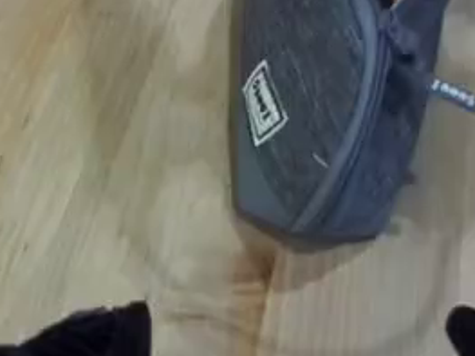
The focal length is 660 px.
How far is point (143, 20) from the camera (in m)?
0.385
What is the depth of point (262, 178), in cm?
31.2
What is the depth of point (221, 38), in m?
0.385
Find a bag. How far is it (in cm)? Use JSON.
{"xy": [342, 44], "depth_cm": 27.9}
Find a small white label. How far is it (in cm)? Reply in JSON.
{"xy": [264, 111], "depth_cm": 31.1}
